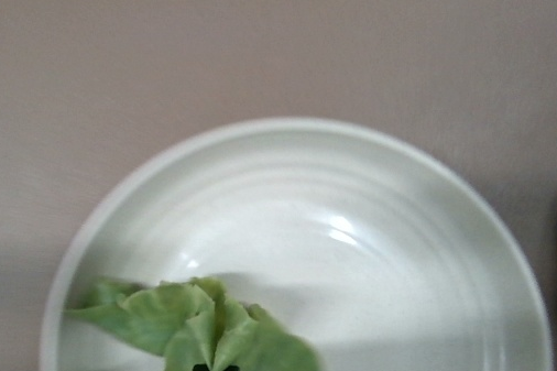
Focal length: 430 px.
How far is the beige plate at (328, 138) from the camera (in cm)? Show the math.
Physical size: about 19.6 cm
Opposite edges: (64, 257), (550, 337)
Size in pixels = sqrt((550 - 64)^2 + (337 - 257)^2) = 493 px
Depth = focal length * physical size / size in pixels = 430 * 19.6 / 493 = 17.1 cm
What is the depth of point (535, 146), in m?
0.186
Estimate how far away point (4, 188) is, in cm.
20.1
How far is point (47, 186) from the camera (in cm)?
20.0
